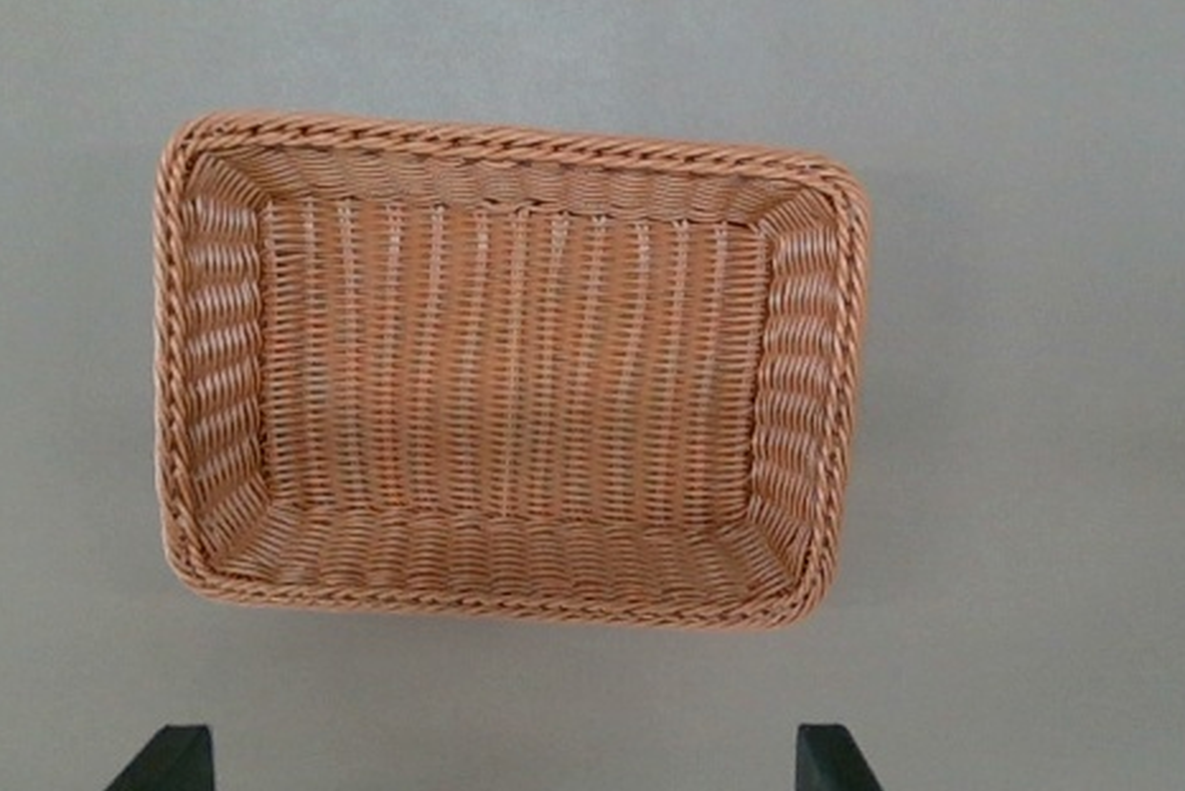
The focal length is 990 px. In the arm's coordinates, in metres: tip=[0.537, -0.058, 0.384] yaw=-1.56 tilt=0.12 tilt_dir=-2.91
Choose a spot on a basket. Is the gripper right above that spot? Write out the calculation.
Basket: pixel (486, 370)
Going straight down, the gripper lands at: (532, 346)
Offset right in the image ≈ -0.024 m
Offset up in the image ≈ -0.012 m
Image right, in the arm's axes = (cos(yaw), sin(yaw)) = (cos(-1.56), sin(-1.56)) = (0.011, -1.000)
Image up, in the arm's axes = (-sin(yaw), cos(yaw)) = (1.000, 0.011)
Move = offset right × image right + offset up × image up = -0.024 × (0.011, -1.000) + (-0.012) × (1.000, 0.011) = (-0.012, 0.024) m
New position = tip + move = (0.537, -0.058) + (-0.012, 0.024) = (0.525, -0.034) m
Distance to move = √((-0.012)² + 0.024²) = 0.027 m
Lined up (within 0.02 m)? 0.027 ≥ 0.02, so no
